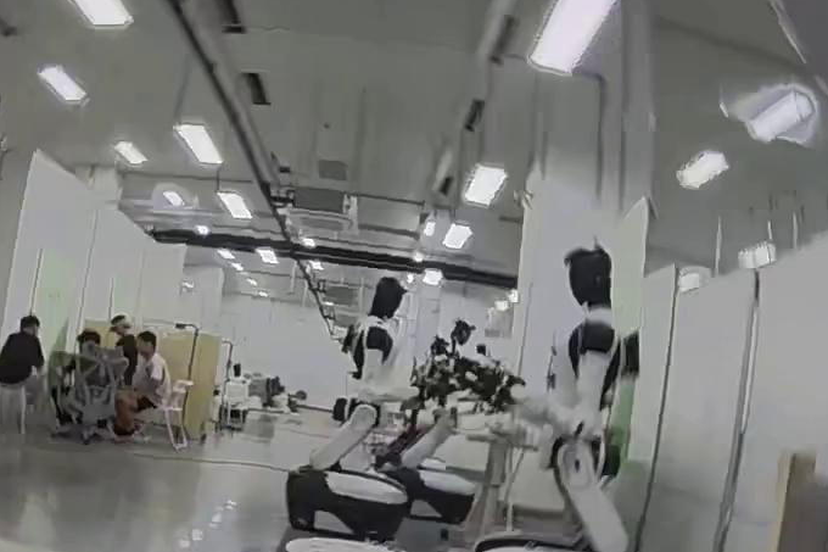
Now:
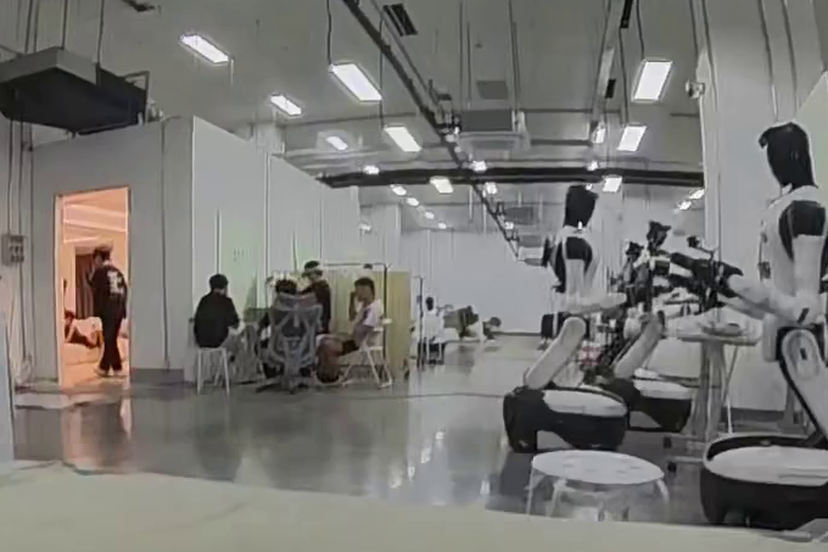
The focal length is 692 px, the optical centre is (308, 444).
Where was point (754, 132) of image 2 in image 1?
[561, 251]
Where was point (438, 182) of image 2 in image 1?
[264, 252]
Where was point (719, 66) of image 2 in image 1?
[550, 179]
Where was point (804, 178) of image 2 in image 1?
[601, 300]
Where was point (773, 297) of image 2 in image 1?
[553, 410]
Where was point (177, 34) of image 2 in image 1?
[36, 65]
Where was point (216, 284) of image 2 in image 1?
[27, 323]
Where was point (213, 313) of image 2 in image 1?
[20, 352]
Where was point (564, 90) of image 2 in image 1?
[400, 181]
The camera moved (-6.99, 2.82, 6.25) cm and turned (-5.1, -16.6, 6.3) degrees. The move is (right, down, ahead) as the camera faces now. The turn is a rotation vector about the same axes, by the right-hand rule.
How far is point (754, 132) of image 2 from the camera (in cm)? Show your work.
In image 1: (561, 251)
Lens distortion: too large to triangulate
Estimated depth ≈ 476.1 cm
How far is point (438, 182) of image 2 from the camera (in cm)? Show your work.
In image 1: (264, 252)
Lens distortion: too large to triangulate
Estimated depth ≈ 738.9 cm
